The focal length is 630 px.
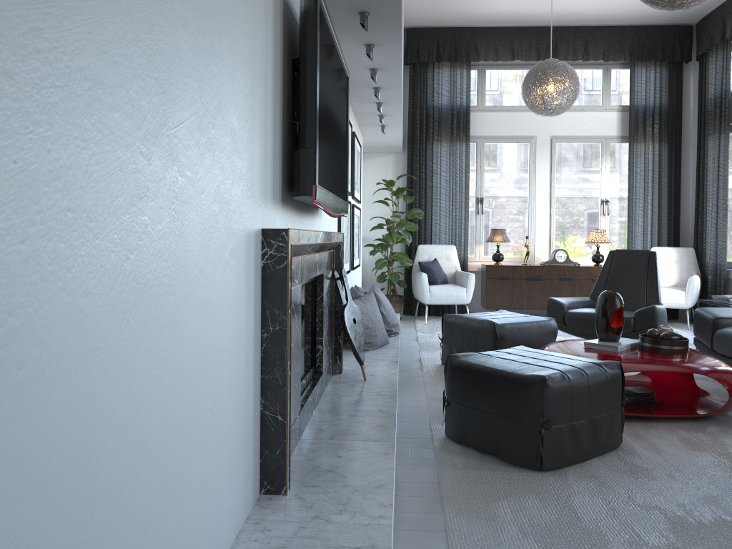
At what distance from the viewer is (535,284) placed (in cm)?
683

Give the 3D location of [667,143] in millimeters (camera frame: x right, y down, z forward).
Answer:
(3380, -1186, 7105)

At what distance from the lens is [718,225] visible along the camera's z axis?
6474 mm

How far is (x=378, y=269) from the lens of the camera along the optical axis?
660 centimetres

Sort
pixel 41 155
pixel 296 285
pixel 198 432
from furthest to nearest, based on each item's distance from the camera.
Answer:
1. pixel 296 285
2. pixel 198 432
3. pixel 41 155

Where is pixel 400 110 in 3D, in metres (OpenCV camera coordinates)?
(0.27, -1.08, 4.93)

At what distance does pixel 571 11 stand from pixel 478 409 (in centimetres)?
544

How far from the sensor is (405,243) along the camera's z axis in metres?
6.77

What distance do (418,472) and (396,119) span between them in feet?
11.4

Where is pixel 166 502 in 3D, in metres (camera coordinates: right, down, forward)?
(-0.35, 0.44, 1.09)

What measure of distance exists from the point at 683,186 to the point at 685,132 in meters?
0.61

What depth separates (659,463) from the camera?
253 centimetres

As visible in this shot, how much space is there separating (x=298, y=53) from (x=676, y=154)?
241 inches

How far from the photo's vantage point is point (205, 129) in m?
1.29

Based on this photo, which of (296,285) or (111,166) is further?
(296,285)

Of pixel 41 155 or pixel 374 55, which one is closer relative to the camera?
pixel 41 155

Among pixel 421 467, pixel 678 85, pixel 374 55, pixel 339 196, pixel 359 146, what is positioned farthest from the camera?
pixel 678 85

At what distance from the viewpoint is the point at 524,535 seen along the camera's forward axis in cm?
191

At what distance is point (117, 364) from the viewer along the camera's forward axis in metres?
0.90

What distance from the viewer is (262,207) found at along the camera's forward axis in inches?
71.7

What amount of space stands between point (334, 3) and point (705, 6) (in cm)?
546

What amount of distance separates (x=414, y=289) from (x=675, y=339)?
3828mm

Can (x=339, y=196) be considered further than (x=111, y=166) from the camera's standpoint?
Yes
